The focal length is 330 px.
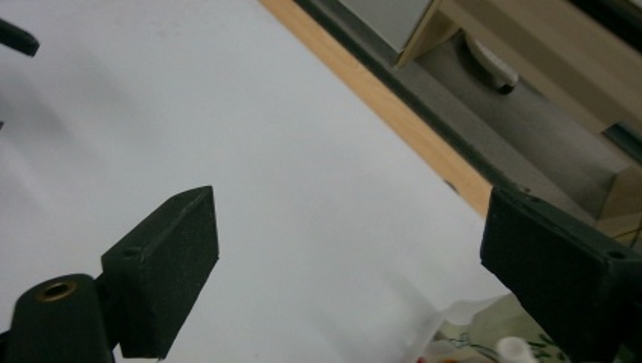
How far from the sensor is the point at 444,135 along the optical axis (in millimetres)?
1438

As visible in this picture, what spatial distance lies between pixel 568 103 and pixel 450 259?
3.798 ft

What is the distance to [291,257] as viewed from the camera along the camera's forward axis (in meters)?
0.347

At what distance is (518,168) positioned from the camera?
1.462 m

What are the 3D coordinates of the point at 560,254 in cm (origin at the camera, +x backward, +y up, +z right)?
(-7.1, -1.6, 5.2)

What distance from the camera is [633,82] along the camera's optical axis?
104.1cm

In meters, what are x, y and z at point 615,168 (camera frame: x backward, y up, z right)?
(-1.663, 0.063, 1.503)

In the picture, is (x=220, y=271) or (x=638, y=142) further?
(x=638, y=142)

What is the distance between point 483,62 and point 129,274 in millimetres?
1962

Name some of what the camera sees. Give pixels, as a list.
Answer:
- crinkled clear plastic bag (455,321)

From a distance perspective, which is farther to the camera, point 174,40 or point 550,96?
point 550,96

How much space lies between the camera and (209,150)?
38.2cm

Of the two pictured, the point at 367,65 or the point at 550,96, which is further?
the point at 367,65

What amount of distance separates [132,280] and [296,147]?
362 millimetres

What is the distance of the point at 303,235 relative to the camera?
363 mm

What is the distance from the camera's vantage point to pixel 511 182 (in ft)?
4.612

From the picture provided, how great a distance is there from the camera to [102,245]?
30.1 cm

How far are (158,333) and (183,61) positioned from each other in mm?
444
